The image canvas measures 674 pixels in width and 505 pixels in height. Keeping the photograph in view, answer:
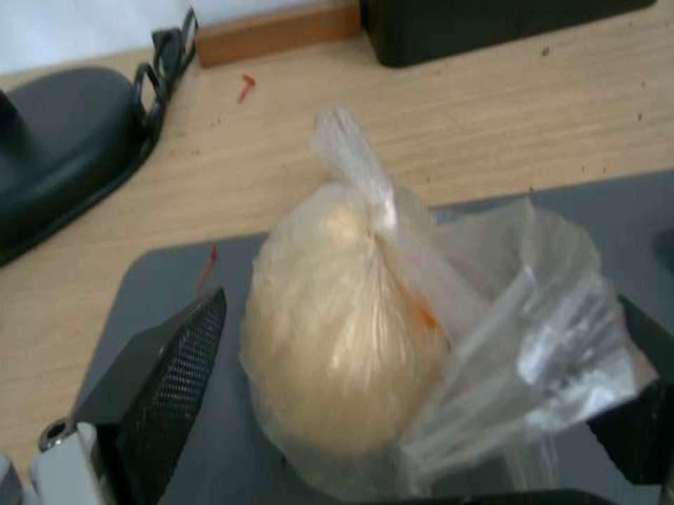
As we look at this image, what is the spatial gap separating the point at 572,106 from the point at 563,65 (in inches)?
1.76

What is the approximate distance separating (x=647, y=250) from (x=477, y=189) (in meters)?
0.08

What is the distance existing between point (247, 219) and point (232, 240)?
0.053 feet

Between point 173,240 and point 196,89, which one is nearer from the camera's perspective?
point 173,240

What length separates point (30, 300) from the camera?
0.676ft

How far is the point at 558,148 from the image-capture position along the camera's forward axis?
0.687 ft

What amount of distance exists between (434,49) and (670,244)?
190 millimetres

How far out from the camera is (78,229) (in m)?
0.24

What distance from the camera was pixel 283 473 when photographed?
13.2 centimetres

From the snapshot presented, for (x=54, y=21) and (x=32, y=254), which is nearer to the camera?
(x=32, y=254)

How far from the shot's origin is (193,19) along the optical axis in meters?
0.34

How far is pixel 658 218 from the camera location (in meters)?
0.17

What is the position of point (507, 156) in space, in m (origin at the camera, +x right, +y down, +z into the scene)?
(0.108, -0.047, 0.213)

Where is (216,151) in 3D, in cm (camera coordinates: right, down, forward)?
(-9.2, -6.1, 26.5)

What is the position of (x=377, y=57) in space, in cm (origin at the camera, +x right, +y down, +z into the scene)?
(3.7, -13.2, 30.4)

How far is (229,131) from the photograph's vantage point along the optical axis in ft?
0.91

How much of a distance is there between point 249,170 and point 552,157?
0.20m

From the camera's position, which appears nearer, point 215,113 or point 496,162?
point 496,162

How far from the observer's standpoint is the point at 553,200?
7.33 inches

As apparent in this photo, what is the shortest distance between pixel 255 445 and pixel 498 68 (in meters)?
0.27

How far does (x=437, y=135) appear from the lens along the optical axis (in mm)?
235
